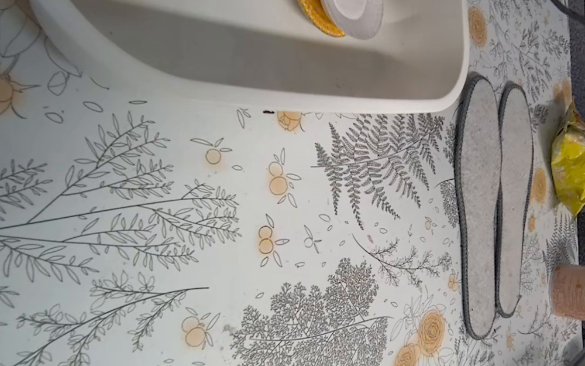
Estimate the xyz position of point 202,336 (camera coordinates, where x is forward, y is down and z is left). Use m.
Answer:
(0.232, 0.081, 0.047)

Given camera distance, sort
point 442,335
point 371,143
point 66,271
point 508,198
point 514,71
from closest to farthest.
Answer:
1. point 66,271
2. point 371,143
3. point 442,335
4. point 508,198
5. point 514,71

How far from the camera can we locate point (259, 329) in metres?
0.250

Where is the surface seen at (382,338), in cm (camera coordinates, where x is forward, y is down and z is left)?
(30.4, 11.8, -7.3)

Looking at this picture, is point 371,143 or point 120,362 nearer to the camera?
point 120,362

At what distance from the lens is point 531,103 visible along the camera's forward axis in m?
0.470

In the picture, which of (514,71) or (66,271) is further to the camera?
(514,71)

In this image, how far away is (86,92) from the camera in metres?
0.216

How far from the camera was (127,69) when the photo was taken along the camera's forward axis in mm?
155

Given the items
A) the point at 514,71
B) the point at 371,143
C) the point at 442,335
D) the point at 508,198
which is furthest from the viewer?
the point at 514,71

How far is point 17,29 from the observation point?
0.205 metres

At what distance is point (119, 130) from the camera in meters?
0.221

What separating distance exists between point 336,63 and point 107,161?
15.6cm

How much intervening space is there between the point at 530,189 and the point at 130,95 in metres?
0.437

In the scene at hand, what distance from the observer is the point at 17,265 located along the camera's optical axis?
0.645 ft

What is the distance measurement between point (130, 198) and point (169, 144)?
0.106 feet

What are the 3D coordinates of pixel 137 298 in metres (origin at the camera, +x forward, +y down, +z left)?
(0.218, 0.055, 0.073)

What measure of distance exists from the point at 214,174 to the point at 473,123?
270mm

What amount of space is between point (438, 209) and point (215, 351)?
0.740ft

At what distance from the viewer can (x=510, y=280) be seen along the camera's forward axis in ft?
1.340

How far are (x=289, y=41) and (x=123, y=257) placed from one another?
0.154 metres

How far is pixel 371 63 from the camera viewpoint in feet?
0.998

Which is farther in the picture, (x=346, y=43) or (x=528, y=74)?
(x=528, y=74)
